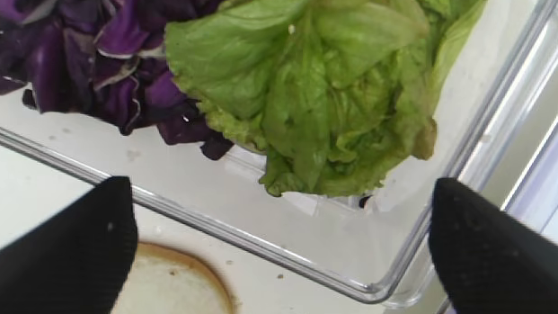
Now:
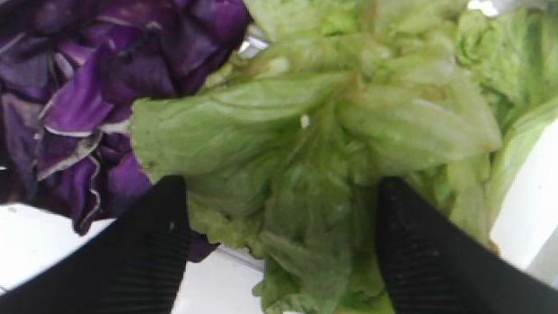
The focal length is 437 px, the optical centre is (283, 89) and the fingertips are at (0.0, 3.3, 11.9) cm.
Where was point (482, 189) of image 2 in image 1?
[422, 78]
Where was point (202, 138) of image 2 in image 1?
[218, 45]
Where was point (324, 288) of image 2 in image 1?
[309, 162]
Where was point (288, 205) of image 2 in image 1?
[281, 95]
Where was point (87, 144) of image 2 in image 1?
[128, 67]
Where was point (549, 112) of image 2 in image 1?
[468, 19]
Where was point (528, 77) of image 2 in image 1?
[457, 1]
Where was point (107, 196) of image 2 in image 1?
[145, 107]
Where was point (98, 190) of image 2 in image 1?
[138, 99]
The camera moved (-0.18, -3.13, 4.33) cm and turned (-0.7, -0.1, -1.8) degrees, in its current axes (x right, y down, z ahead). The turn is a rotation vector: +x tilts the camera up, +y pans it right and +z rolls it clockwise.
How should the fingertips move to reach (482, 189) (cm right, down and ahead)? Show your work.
Match in image 1: (422, 78)
Lens distortion: small
With the camera's turn undone = (422, 78) rotated by (0.7, 0.1, 1.8) degrees = (423, 77)
Disparity in y = 77 - 189 = -112 px
Pixels from centre = 77 - 89 = -12 px
Depth = (focal length * move down - pixels from centre * move ahead) / disparity = (437 * (-3.13) - (-12) * 4.33) / (-112) = (-1367.81 - (-51.96)) / (-112) = -1315.85 / (-112) = 11.7 cm
Right of the camera = (x - centre x) * depth / focal length = (482 - 283) * 11.7 / 437 = 5.3 cm
Down from the camera = (y - centre y) * depth / focal length = (189 - 89) * 11.7 / 437 = 2.7 cm
From the fingertips = (right, down, depth) - fingertips = (5.3, 2.7, 11.7) - (0.0, 3.3, 11.9) = (5.3, -0.6, -0.2) cm
Would the fingertips close on that exact spot? no
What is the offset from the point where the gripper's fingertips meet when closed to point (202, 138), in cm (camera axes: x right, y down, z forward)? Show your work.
Match in image 1: (218, 45)
Lens distortion: small
With the camera's turn undone = (218, 45) rotated by (0.7, 0.1, 1.8) degrees = (220, 38)
Disparity in y = 38 - 138 = -100 px
Pixels from centre = 38 - 89 = -51 px
Depth = (focal length * move down - pixels from centre * move ahead) / disparity = (437 * (-3.13) - (-51) * 4.33) / (-100) = (-1367.81 - (-220.83)) / (-100) = -1146.98 / (-100) = 11.5 cm
Right of the camera = (x - centre x) * depth / focal length = (202 - 283) * 11.5 / 437 = -2.1 cm
Down from the camera = (y - centre y) * depth / focal length = (138 - 89) * 11.5 / 437 = 1.3 cm
From the fingertips = (right, down, depth) - fingertips = (-2.1, 1.3, 11.5) - (0.0, 3.3, 11.9) = (-2.1, -2.0, -0.4) cm
Would the fingertips close on that exact spot? no
